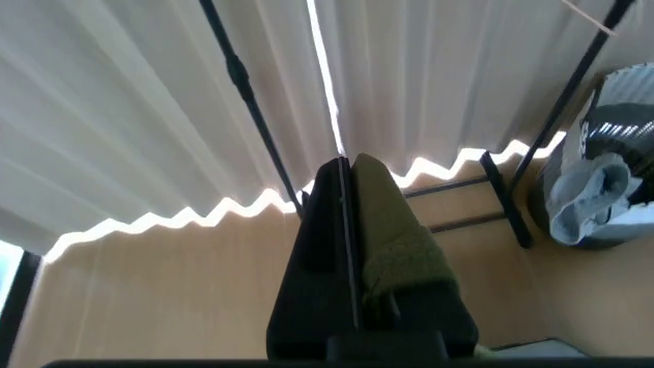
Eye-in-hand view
1. How much is the distance from the point at (455, 200) to the point at (561, 259) (millimeters)?
around 393 mm
2. How much distance lies between the point at (128, 100) and the point at (414, 144), point to point (millimeters)?
around 940 mm
3. The point at (489, 319) and the point at (512, 317): distance (millimeters)?
around 71 mm
4. How far off is the point at (128, 100) from whoever took this picture (millimeters)?
around 910 mm
5. how far away is the point at (489, 319) from the camera in this shot
(in millimeters)
around 1094 mm
6. Who's closer to the camera, the point at (414, 144) or the point at (357, 49)?
the point at (357, 49)
